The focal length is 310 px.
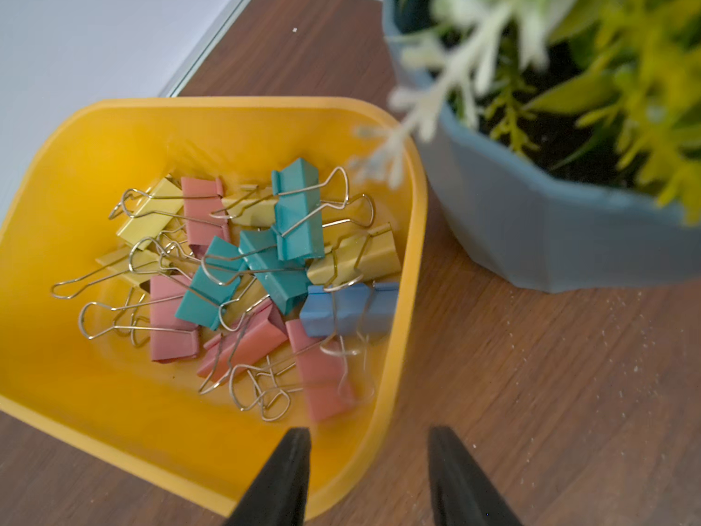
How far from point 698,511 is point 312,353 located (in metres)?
0.176

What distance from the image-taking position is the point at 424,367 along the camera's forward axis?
16.7 centimetres

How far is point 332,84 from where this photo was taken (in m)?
0.244

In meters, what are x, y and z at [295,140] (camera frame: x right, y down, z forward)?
(-0.029, -0.061, 0.169)

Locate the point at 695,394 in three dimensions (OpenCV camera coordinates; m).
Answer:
(0.152, 0.054, 0.135)

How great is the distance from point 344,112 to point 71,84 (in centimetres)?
23.4

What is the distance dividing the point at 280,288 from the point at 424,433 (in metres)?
0.102

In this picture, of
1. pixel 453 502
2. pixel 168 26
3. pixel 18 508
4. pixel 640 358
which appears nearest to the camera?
pixel 453 502

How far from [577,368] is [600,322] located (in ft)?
0.080

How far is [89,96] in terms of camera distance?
0.247 meters

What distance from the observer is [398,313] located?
11.8 centimetres

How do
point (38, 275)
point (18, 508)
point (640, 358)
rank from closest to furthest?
point (640, 358), point (38, 275), point (18, 508)

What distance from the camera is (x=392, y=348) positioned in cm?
11.4

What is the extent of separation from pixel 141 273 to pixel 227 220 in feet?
0.224

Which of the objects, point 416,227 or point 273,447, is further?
point 273,447

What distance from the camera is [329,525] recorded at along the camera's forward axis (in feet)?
0.519

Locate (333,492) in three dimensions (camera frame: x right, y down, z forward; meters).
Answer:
(-0.006, 0.073, 0.105)

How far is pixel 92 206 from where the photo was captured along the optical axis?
0.693 feet

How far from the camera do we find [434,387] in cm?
16.3

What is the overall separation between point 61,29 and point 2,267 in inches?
6.33

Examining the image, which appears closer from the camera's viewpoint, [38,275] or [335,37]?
[38,275]

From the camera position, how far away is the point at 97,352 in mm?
208

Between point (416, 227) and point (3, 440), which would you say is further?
point (3, 440)
